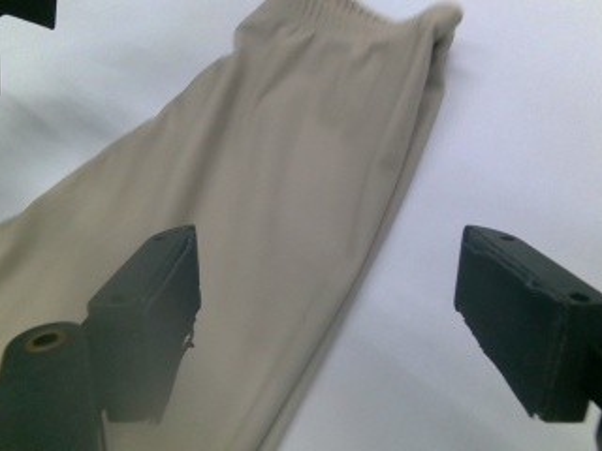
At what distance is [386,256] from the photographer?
0.170m

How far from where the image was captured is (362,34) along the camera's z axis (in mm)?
274

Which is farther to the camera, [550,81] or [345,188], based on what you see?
[550,81]

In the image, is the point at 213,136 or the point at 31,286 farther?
the point at 213,136

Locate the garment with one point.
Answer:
[269, 170]

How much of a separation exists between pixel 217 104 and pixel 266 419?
186 millimetres

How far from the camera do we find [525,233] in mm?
169

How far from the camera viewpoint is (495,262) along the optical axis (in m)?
0.078

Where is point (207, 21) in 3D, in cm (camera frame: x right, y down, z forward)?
(-7.3, -16.1, 31.9)

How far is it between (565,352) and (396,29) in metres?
0.258

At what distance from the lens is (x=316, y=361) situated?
0.485ft

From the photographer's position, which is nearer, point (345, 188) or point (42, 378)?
point (42, 378)

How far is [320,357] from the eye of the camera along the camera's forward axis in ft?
0.487

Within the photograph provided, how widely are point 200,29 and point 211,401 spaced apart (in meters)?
0.277

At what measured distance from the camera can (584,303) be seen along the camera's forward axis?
6.2 centimetres

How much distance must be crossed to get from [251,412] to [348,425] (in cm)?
3.4

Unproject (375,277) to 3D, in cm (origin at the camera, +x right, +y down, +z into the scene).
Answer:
(3.0, 2.1, 16.5)

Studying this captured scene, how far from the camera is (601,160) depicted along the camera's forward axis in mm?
186
